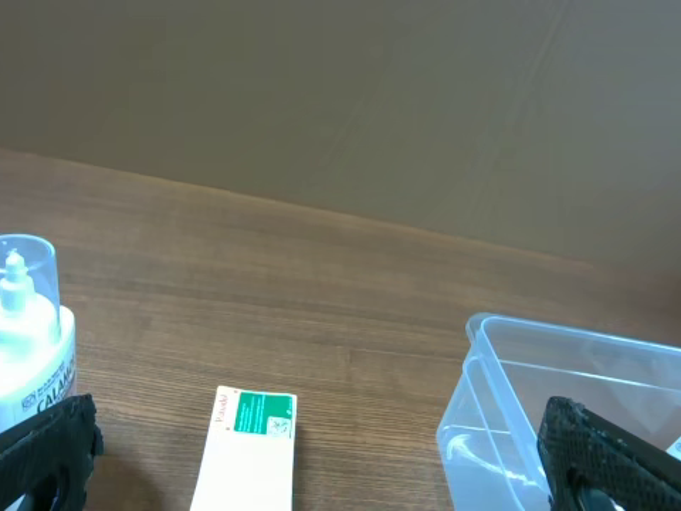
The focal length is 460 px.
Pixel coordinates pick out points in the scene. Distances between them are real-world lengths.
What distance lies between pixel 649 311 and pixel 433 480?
467 millimetres

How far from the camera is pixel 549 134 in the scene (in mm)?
576

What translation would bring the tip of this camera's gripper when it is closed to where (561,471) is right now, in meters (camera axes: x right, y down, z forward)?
(0.047, 0.007, -0.006)

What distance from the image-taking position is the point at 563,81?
0.54m

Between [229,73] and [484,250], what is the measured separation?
0.40 meters

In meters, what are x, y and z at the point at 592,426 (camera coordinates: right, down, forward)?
(0.043, 0.029, 0.080)

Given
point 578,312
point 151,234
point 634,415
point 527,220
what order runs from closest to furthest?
point 634,415 < point 151,234 < point 578,312 < point 527,220

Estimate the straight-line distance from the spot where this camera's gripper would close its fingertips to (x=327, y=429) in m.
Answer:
0.23

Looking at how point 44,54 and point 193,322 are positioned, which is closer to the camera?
point 193,322

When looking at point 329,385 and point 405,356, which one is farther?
point 405,356

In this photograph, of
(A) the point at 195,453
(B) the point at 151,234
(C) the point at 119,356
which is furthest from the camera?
(B) the point at 151,234

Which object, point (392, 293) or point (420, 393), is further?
point (392, 293)

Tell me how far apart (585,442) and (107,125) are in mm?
584

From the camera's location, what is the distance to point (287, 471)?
244mm

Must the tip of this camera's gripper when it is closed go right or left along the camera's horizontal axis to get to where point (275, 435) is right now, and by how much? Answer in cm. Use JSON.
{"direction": "left", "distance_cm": 3.3}

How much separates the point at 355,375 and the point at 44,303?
231mm

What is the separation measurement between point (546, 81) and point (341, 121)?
243 mm

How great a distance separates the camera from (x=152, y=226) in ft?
1.56

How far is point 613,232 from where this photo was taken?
660mm

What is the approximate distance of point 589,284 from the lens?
0.63 metres

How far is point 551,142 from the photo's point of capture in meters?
0.58

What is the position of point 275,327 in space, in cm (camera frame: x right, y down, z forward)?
(-5.5, 6.1, 38.9)

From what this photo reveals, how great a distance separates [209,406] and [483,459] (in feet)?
0.57

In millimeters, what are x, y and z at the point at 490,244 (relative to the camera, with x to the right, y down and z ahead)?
(211, -15, 660)

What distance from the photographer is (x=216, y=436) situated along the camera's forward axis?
0.25m

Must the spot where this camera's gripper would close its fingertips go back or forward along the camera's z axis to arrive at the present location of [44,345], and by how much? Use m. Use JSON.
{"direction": "forward", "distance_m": 0.097}

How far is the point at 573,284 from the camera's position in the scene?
2.030 ft
